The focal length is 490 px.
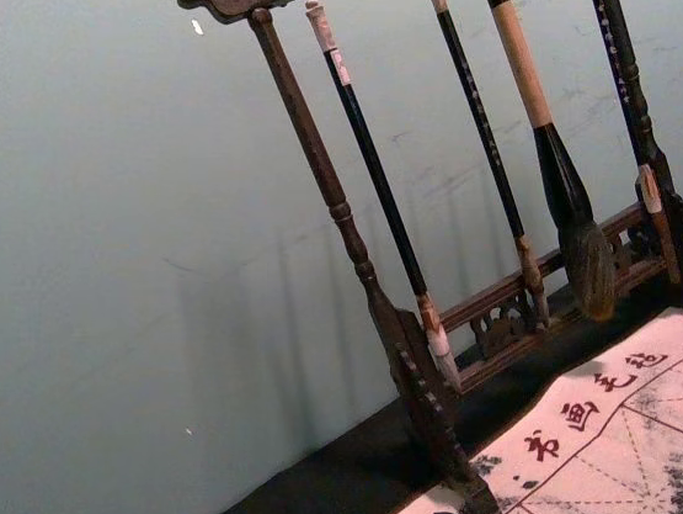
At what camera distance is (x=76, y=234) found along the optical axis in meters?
0.336

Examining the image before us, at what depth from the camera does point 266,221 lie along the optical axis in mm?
383

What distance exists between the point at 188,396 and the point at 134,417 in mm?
42

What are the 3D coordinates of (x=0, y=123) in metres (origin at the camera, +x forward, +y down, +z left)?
(0.310, -0.088, 0.227)

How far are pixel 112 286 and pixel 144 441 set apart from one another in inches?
4.87

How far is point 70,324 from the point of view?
1.128ft

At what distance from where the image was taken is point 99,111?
32.9 centimetres

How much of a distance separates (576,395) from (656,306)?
118mm

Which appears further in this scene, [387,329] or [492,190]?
[492,190]

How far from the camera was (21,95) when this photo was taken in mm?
311

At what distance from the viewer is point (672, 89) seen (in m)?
0.507

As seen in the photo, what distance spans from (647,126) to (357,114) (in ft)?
0.604

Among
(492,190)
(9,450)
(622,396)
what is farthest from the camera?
(492,190)

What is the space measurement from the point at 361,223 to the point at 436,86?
0.136 metres

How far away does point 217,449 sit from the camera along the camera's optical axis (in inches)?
15.36

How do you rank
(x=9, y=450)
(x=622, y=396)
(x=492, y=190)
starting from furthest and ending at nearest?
(x=492, y=190)
(x=9, y=450)
(x=622, y=396)

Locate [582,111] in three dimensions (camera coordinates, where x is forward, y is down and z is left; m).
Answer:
(0.471, -0.142, -0.235)

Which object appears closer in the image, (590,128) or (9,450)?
(9,450)

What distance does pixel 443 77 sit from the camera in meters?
0.417

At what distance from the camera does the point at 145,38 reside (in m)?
0.332

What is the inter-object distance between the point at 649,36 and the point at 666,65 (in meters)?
0.038

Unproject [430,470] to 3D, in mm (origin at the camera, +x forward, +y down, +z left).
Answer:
(296, 127, -53)

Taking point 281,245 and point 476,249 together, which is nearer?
point 281,245
